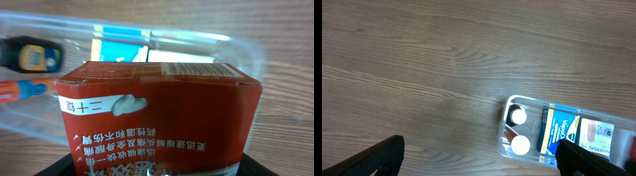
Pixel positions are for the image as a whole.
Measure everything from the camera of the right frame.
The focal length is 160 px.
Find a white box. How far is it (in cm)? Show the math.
Position in the image: (597, 134)
Endpoints: (578, 135), (611, 141)
Size in pixels = sqrt((611 - 578)^2 + (141 - 135)^2) = 34 px
True size ≈ 8.0 cm
Distance from the camera = focal length * true size / size in pixels = 160 * 8.0 / 34 = 37.6 cm
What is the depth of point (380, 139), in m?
0.412
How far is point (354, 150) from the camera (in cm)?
40.7
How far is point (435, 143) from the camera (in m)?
0.415
